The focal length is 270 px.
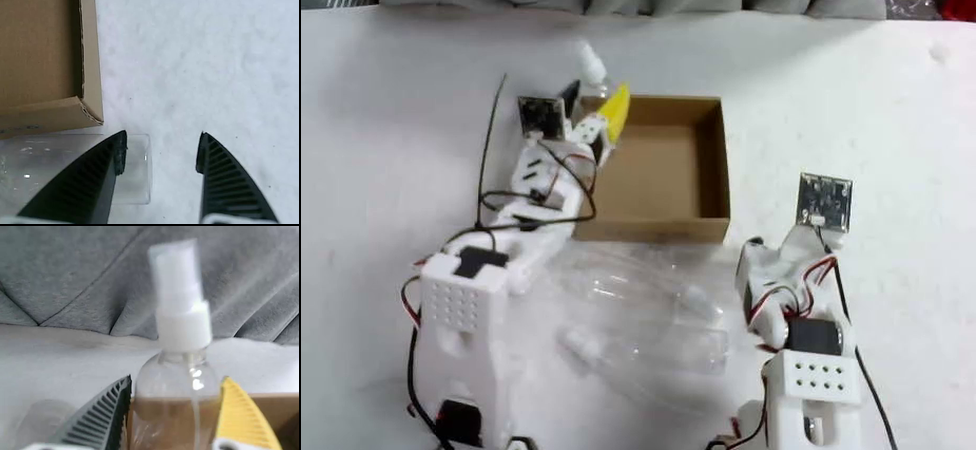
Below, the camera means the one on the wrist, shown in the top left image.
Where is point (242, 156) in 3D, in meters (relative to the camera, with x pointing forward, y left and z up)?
(0.179, -0.062, -0.030)

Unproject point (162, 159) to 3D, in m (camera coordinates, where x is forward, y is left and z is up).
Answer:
(0.182, -0.009, -0.033)

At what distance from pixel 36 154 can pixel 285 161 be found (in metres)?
0.170

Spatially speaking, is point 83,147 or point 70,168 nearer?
point 70,168

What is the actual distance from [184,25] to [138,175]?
4.83 inches

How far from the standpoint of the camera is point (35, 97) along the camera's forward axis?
0.669ft

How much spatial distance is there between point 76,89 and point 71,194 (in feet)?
0.402

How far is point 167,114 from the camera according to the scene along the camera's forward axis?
19.2 cm

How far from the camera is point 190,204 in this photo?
17.2cm

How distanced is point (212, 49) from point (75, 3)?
122 mm

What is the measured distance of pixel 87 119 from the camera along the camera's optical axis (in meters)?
0.171

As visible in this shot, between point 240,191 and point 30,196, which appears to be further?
point 30,196

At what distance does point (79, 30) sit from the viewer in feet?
0.719

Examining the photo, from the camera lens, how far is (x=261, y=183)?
0.569ft

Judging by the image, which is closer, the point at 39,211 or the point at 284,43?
the point at 39,211

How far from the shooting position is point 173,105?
0.194m

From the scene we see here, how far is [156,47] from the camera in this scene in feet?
0.689

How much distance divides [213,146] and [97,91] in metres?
0.091

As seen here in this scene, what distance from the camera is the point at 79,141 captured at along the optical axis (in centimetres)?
19.1

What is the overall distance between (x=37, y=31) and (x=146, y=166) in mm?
144

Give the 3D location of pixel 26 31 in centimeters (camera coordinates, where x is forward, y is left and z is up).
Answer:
(22.3, 10.2, 6.7)
